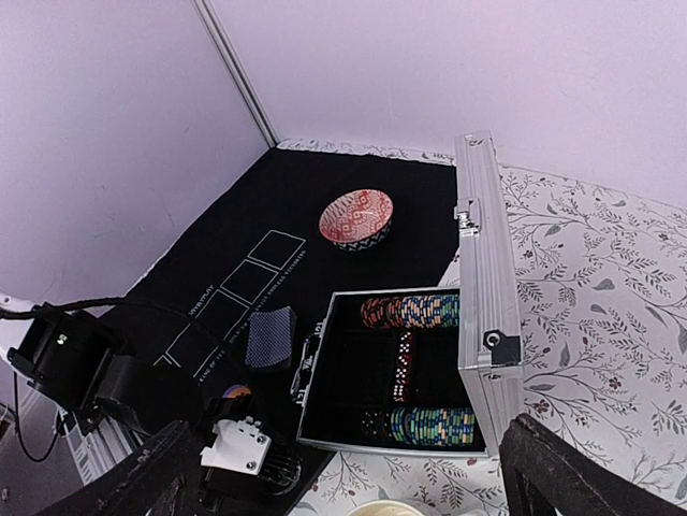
Pixel (448, 225) appears at a camera distance of 55.1cm.
The scene depth at pixel (61, 58) is 51.8cm.
Of pixel (200, 60) and pixel (30, 170), the one sitting further away is pixel (200, 60).
In the comparison between pixel (453, 195) and pixel (394, 168), the closer to the camera is pixel (453, 195).
In this image, the depth of pixel (304, 289) is roughly 56.0cm.
